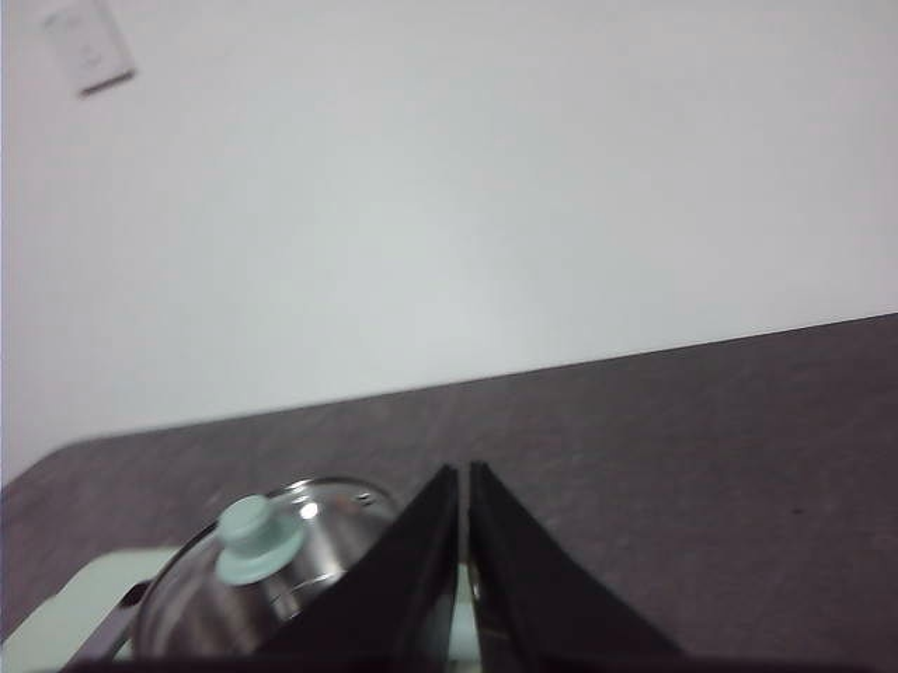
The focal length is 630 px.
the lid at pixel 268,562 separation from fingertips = 0.248 m
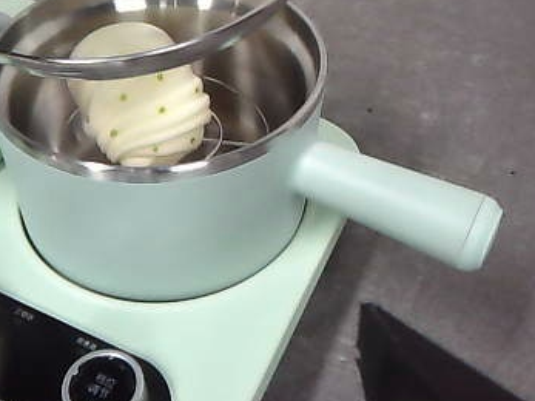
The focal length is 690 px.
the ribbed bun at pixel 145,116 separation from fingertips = 0.203 m
